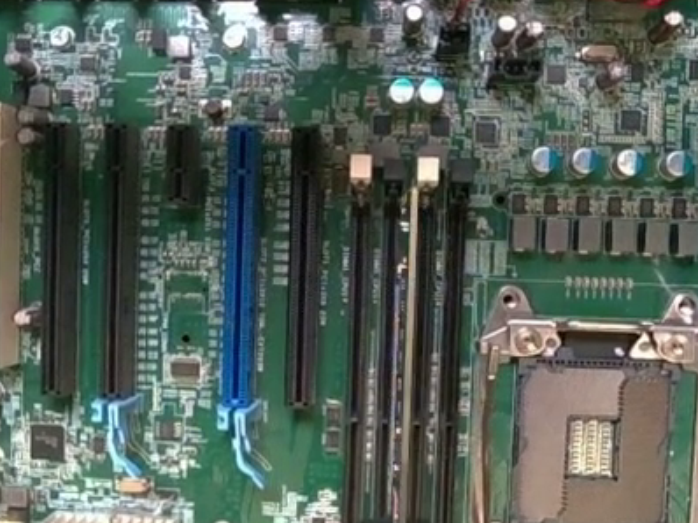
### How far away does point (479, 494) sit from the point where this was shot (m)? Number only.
0.225

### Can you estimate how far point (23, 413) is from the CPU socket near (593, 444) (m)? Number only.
0.193

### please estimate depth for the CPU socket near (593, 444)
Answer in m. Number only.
0.224

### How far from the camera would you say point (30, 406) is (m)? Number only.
0.234

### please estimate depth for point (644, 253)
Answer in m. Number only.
0.222

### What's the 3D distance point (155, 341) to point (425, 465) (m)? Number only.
0.099

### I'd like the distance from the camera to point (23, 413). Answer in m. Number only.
0.234

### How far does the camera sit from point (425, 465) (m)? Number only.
0.226

